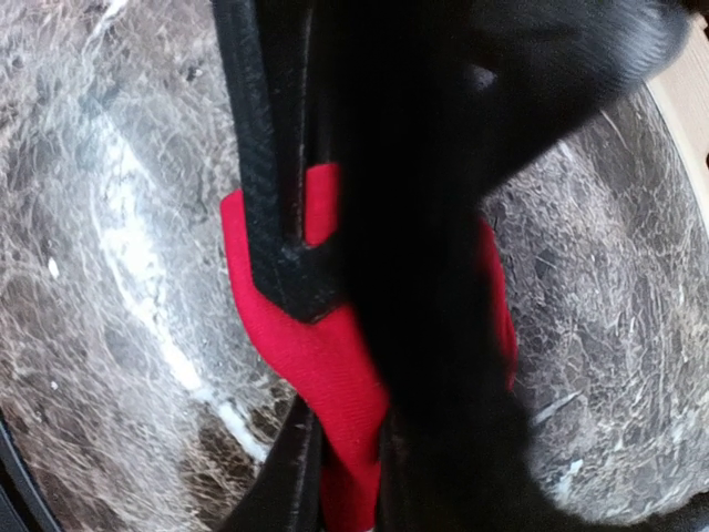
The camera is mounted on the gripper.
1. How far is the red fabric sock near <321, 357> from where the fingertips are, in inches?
0.6in
